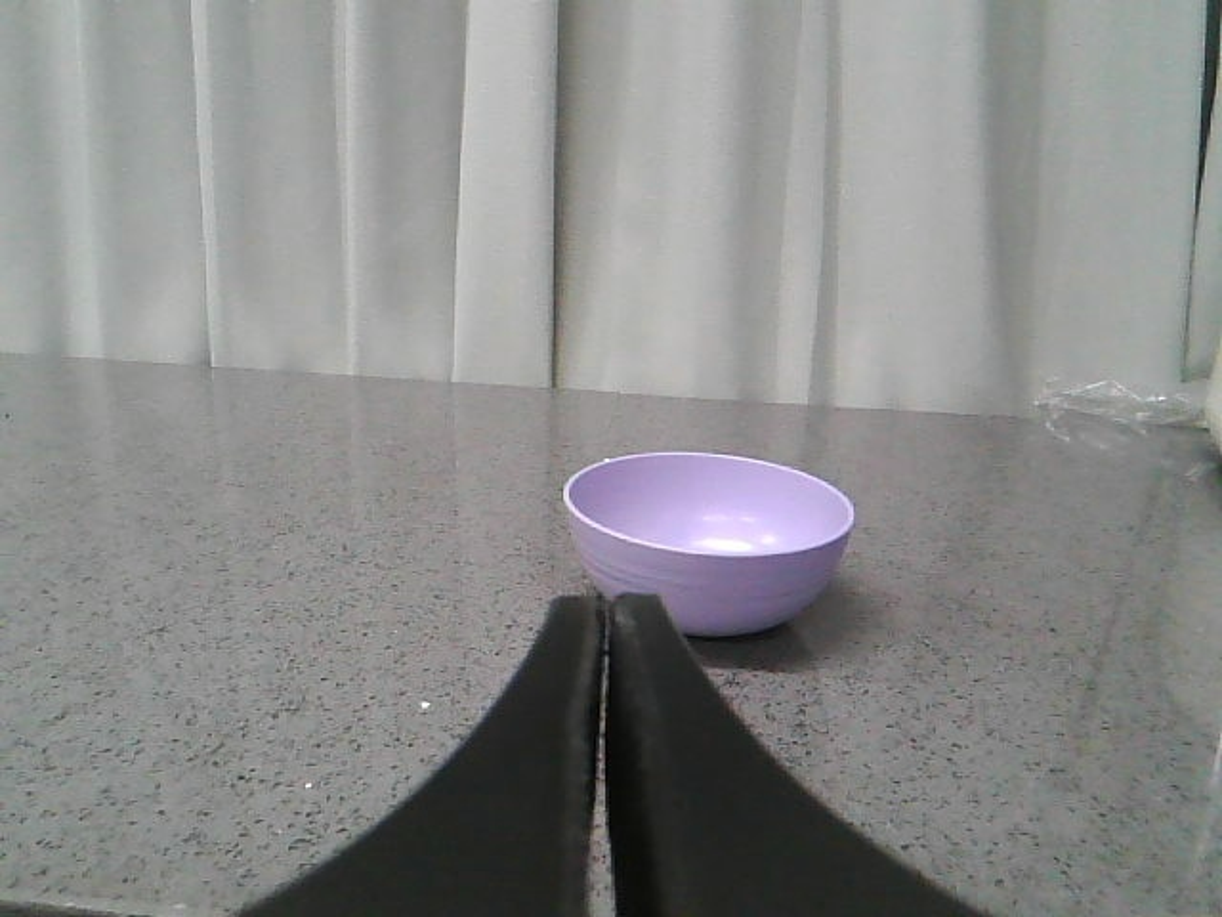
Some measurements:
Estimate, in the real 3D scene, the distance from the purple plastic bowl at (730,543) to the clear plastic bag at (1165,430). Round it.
52cm
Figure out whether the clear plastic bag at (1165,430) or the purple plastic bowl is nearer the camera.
The purple plastic bowl
